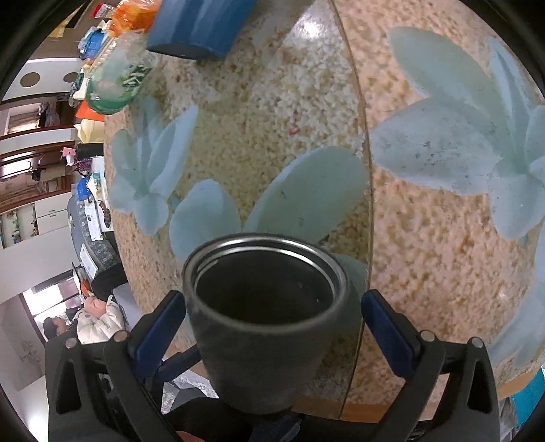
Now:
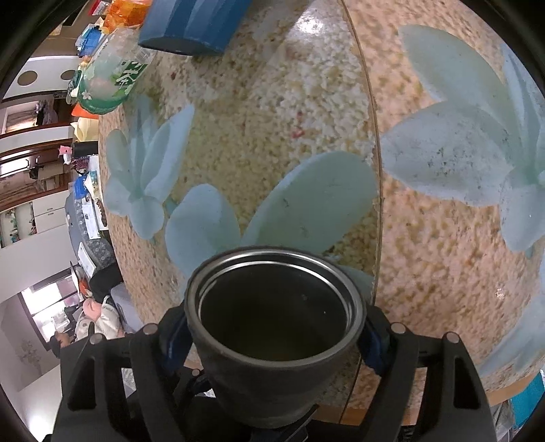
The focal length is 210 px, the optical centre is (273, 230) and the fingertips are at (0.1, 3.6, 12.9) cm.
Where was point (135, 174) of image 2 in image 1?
[141, 172]
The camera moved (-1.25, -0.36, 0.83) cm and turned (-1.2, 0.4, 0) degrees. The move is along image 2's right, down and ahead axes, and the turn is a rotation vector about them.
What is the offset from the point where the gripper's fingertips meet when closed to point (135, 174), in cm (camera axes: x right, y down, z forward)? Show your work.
In image 1: (141, 172)
Lens distortion: too large to triangulate
Estimated depth ≈ 17.9 cm
Right of the camera ≈ -14.4 cm
Down from the camera ≈ -5.8 cm
From the fingertips = (right, down, depth) - fingertips = (-14.4, -5.8, 17.9) - (0.1, 3.6, 12.9) = (-14.5, -9.4, 5.0) cm
Is that point where the fingertips would close? no
